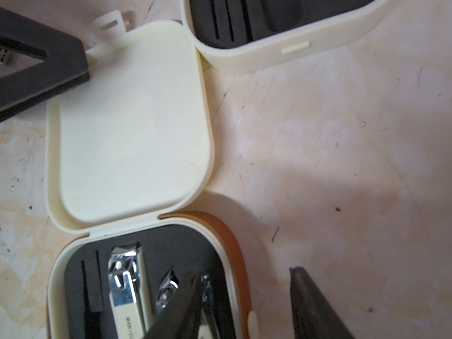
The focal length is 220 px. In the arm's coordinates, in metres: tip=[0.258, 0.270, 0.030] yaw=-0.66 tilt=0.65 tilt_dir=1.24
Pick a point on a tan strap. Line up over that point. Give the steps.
Tan strap: at (235, 252)
Where the gripper would land: (249, 278)
Gap right in the image ≈ -0.007 m
Gap up in the image ≈ 0.011 m
Image right, in the arm's axes = (cos(yaw), sin(yaw)) = (cos(-0.66), sin(-0.66)) = (0.790, -0.613)
Image up, in the arm's axes = (-sin(yaw), cos(yaw)) = (0.613, 0.790)
Move = gap right × image right + gap up × image up = -0.007 × (0.790, -0.613) + 0.011 × (0.613, 0.790) = (0.001, 0.013) m
Goal = tip + move = (0.258, 0.270) + (0.001, 0.013) = (0.259, 0.283) m
Distance to move = √(0.001² + 0.013²) = 0.013 m
Lined up to begin with (within 0.02 m)? 0.013 < 0.02, so yes
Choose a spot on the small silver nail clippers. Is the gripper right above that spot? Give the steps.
Small silver nail clippers: at (124, 277)
Where the gripper would land: (249, 278)
Gap right in the image ≈ -0.065 m
Gap up in the image ≈ -0.002 m
Image right, in the arm's axes = (cos(yaw), sin(yaw)) = (cos(-0.66), sin(-0.66)) = (0.790, -0.613)
Image up, in the arm's axes = (-sin(yaw), cos(yaw)) = (0.613, 0.790)
Move = gap right × image right + gap up × image up = -0.065 × (0.790, -0.613) + (-0.002) × (0.613, 0.790) = (-0.053, 0.038) m
Goal = tip + move = (0.258, 0.270) + (-0.053, 0.038) = (0.205, 0.308) m
Distance to move = √((-0.053)² + 0.038²) = 0.065 m
Lined up (within 0.02 m)? 0.065 ≥ 0.02, so no
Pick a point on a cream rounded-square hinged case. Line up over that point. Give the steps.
Cream rounded-square hinged case: at (130, 122)
Where the gripper would land: (249, 278)
Gap right in the image ≈ -0.074 m
Gap up in the image ≈ 0.078 m
Image right, in the arm's axes = (cos(yaw), sin(yaw)) = (cos(-0.66), sin(-0.66)) = (0.790, -0.613)
Image up, in the arm's axes = (-sin(yaw), cos(yaw)) = (0.613, 0.790)
Move = gap right × image right + gap up × image up = -0.074 × (0.790, -0.613) + 0.078 × (0.613, 0.790) = (-0.011, 0.107) m
Goal = tip + move = (0.258, 0.270) + (-0.011, 0.107) = (0.247, 0.377) m
Distance to move = √((-0.011)² + 0.107²) = 0.108 m
Lined up to begin with (within 0.02 m)? 0.108 ≥ 0.02, so no
